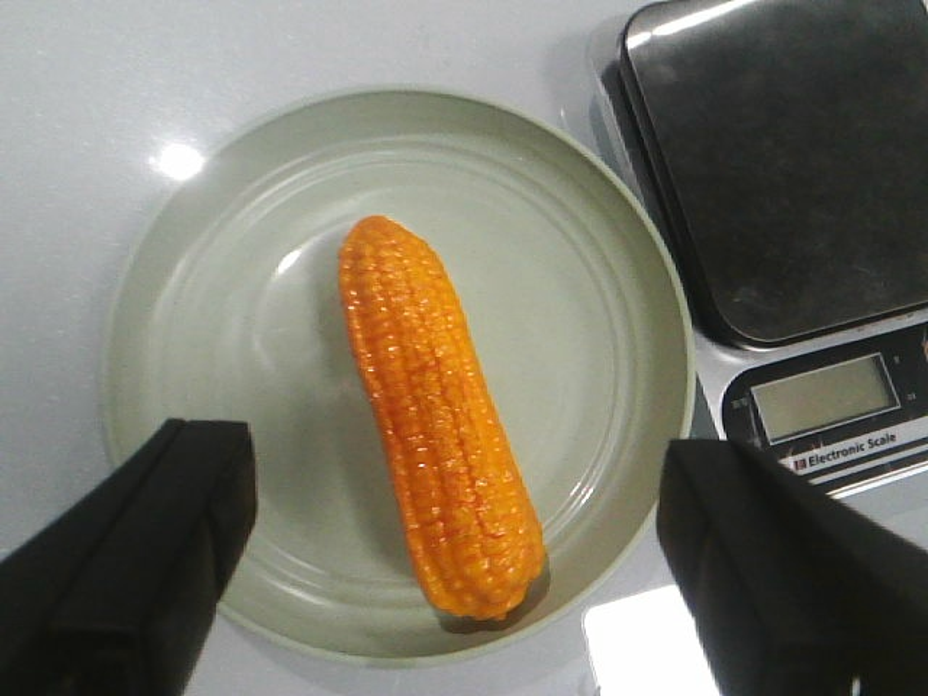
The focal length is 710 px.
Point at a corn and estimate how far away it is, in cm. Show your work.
Location: (471, 528)
Opposite edges: (377, 216), (498, 619)
Size in pixels = sqrt((498 - 377)**2 + (619 - 216)**2) = 421 px
True size ~ 13.4 cm
Distance from the camera = focal length * true size / size in pixels = 710 * 13.4 / 421 = 22.6 cm
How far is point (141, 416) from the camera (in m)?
0.229
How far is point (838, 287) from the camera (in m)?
0.255
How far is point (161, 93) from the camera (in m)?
0.282
